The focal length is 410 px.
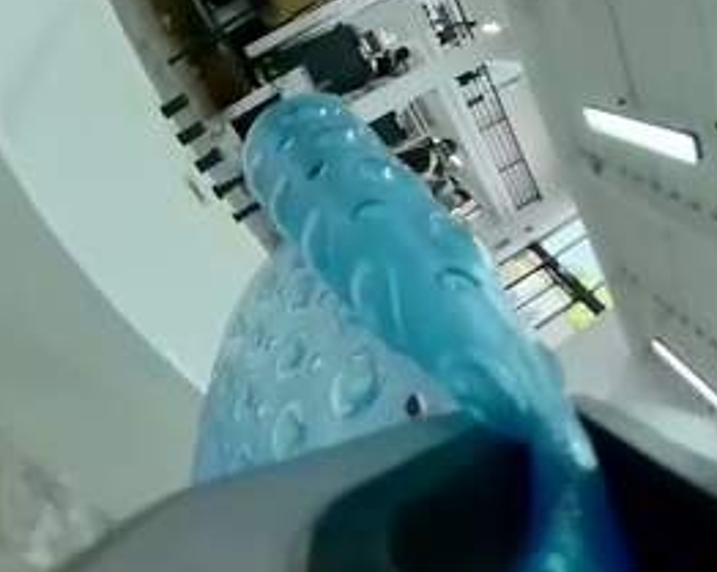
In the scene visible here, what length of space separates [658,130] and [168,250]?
8.315 ft

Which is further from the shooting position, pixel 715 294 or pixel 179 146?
pixel 715 294

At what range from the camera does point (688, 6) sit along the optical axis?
4.574 feet

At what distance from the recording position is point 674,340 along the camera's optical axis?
398.2 centimetres

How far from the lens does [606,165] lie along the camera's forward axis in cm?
349.9

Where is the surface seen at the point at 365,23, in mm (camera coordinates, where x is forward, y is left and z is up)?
(4583, 123, 3141)

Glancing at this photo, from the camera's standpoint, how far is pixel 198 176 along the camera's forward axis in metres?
1.420

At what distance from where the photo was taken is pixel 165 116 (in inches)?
52.88

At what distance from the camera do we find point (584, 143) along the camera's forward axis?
3.721 metres

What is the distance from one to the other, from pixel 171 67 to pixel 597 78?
3.388 metres

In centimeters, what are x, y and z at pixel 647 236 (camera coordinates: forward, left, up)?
(356.6, -293.7, 42.9)

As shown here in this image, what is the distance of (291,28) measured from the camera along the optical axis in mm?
3447

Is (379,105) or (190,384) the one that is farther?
(379,105)

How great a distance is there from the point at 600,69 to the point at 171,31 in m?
3.549

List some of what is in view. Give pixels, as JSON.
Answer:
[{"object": "bath mat", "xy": [398, 296]}]

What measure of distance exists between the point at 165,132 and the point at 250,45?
2738 millimetres

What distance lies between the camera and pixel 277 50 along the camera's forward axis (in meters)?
3.698

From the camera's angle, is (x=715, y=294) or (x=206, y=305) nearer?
(x=206, y=305)
